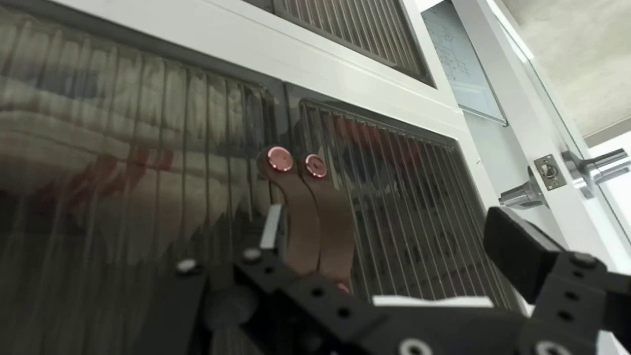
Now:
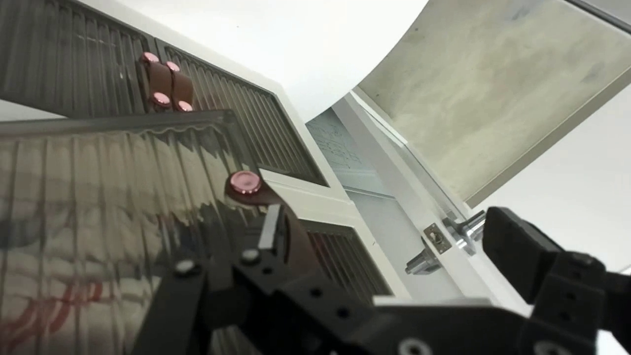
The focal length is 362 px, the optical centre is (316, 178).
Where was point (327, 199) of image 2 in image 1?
[431, 102]
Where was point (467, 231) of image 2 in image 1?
[591, 171]
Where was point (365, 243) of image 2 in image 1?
[467, 160]
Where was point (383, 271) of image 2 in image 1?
[481, 194]
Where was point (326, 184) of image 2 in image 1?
[433, 85]
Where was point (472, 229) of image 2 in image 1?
[598, 168]
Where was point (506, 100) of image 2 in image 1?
out of view
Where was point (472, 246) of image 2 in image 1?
[591, 188]
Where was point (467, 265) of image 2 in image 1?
[579, 207]
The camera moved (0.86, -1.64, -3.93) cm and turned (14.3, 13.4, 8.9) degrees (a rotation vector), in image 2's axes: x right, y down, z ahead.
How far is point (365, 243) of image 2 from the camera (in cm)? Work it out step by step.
Match in image 1: (467, 160)
Lens distortion: small
Without the rotation = (467, 160) rotated by (-14.3, -13.4, -8.9) degrees = (379, 234)
Shift in x = 379 - 365 = 14 px
Pixels from centre = 379 - 316 = 63 px
Depth = (focal length * move right - pixels from centre * move ahead) / shift = (362 * 0.86 - 63 * (-3.93)) / 14 = (311.32 - (-247.59)) / 14 = 558.91 / 14 = 39.9 cm
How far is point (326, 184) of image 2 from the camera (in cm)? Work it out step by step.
Match in image 1: (433, 85)
Lens distortion: small
Without the rotation = (433, 85) rotated by (-14.3, -13.4, -8.9) degrees = (334, 170)
Shift in y = 170 - 184 = -14 px
Pixels from centre = 170 - 178 = -8 px
Depth = (focal length * move down - pixels from centre * move ahead) / shift = (362 * (-1.64) - (-8) * (-3.93)) / (-14) = (-593.68 - 31.44) / (-14) = -625.12 / (-14) = 44.7 cm
